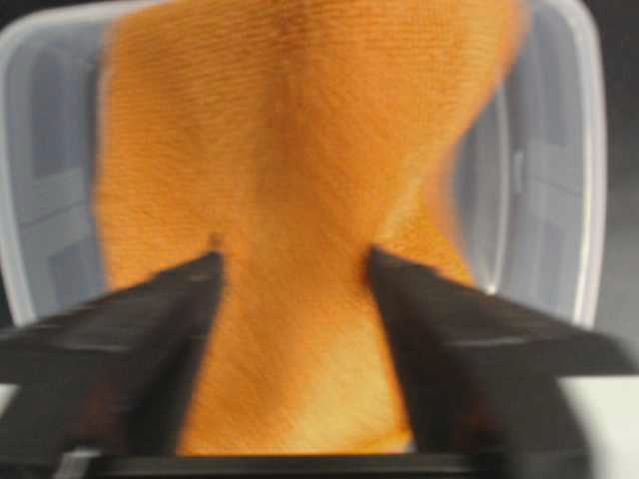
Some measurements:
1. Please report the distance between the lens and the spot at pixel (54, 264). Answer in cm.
26.3 cm
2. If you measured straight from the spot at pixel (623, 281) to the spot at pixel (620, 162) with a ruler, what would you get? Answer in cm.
5.0 cm
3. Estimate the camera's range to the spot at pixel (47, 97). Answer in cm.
25.2 cm
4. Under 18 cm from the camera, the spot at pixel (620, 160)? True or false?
false
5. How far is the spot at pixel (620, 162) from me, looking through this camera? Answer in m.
0.256 m
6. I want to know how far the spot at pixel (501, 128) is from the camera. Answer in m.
0.255 m
